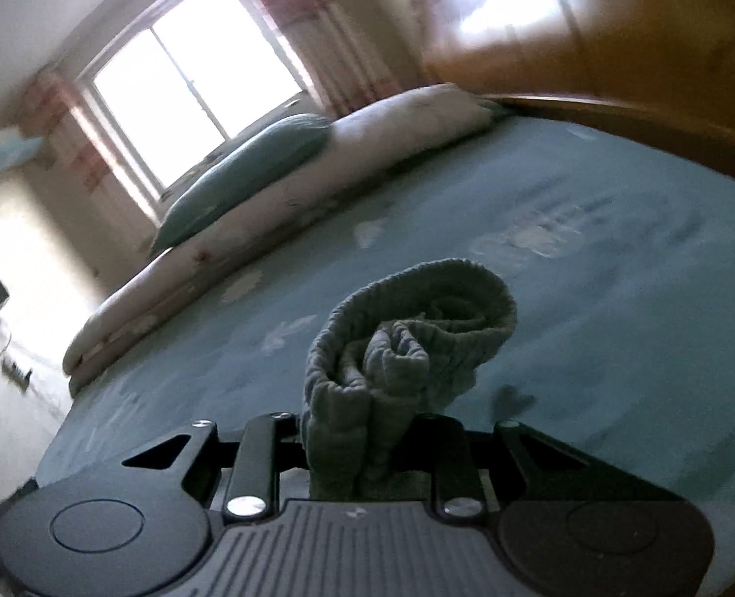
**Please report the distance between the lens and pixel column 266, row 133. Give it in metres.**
Pixel column 266, row 133 sits about 0.972 m away.

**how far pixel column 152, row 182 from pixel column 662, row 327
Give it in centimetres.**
About 309.4 cm, straight-line.

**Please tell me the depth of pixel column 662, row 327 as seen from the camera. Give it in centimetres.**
That's 21.9 cm.

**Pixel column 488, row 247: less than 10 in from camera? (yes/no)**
no

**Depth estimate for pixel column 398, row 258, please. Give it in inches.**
About 21.5 in from the camera.

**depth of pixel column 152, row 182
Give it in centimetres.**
244.1 cm.

